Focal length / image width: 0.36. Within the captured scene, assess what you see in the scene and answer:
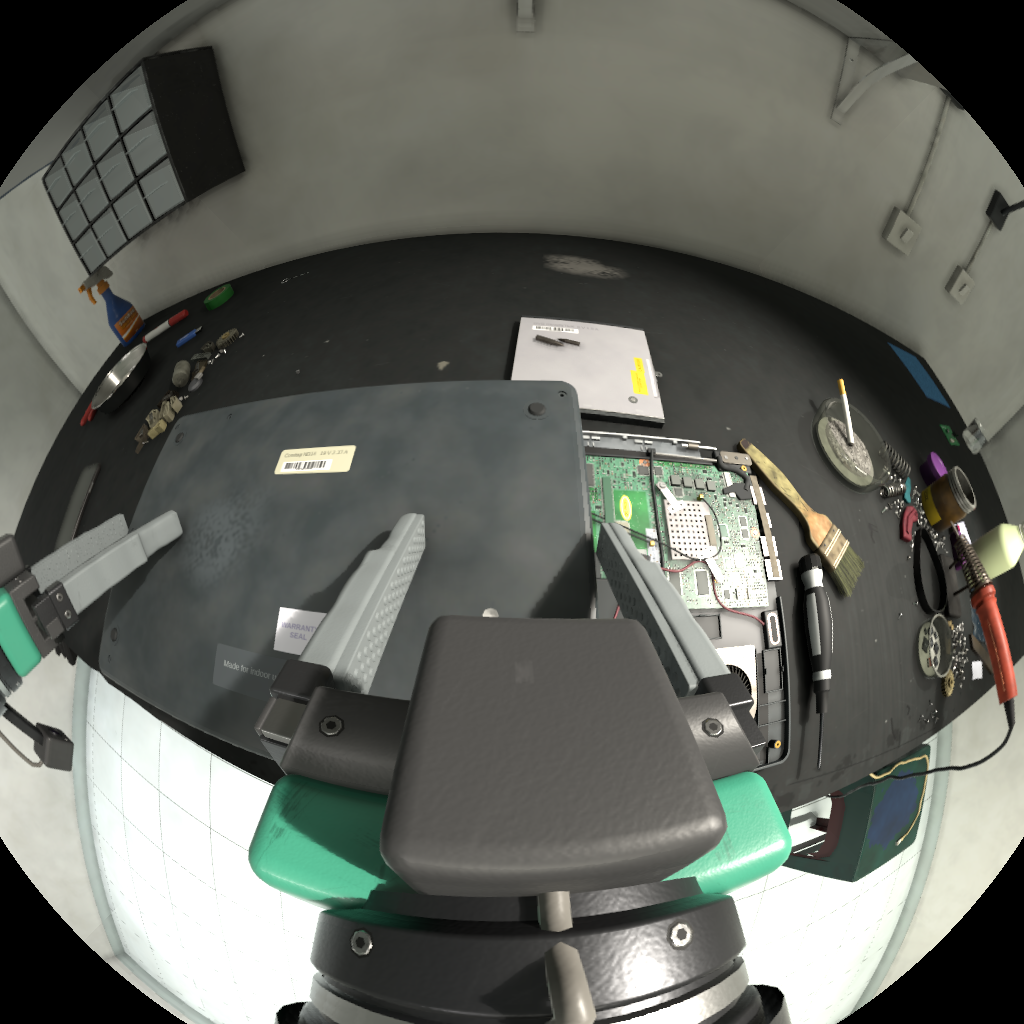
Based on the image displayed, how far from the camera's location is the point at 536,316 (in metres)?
0.336

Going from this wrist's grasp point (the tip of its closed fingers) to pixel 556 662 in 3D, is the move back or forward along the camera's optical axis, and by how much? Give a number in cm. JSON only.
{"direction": "back", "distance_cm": 12.7}

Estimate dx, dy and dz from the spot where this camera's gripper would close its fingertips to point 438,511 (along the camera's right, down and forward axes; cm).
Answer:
(-3.6, -1.1, 1.0)

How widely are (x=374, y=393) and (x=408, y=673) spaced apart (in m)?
0.171

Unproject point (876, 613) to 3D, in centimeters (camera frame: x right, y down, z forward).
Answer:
(31.9, 8.9, 19.7)

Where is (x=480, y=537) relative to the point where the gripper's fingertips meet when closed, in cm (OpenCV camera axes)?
(-1.5, 0.1, 0.4)

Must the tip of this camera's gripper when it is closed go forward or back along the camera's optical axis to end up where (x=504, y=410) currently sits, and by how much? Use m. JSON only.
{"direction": "forward", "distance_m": 0.040}

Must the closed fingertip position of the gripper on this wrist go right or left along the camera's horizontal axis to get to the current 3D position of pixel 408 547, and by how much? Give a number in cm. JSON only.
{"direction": "left", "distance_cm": 4.0}

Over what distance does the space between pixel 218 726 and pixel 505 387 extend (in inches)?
10.15

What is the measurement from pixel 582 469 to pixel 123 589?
13.03 inches

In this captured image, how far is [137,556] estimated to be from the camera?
12.9 centimetres

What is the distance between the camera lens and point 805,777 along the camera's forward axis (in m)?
0.148

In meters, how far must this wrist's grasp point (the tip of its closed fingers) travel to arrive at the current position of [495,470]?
0.039

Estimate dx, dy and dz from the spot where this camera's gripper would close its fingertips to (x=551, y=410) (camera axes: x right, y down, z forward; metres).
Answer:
(0.023, -0.070, 0.040)

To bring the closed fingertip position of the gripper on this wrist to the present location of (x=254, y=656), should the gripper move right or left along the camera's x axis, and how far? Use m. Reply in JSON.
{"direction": "left", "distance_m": 0.130}

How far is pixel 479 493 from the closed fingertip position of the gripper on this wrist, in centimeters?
3.0

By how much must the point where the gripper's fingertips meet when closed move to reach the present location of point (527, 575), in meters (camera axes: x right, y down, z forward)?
(0.007, 0.018, -0.005)

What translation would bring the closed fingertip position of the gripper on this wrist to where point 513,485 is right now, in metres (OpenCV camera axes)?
(0.001, -0.024, 0.016)

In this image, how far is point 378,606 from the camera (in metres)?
0.100

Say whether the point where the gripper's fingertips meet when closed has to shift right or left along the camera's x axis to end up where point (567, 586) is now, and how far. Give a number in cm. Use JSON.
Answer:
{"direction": "right", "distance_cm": 2.5}
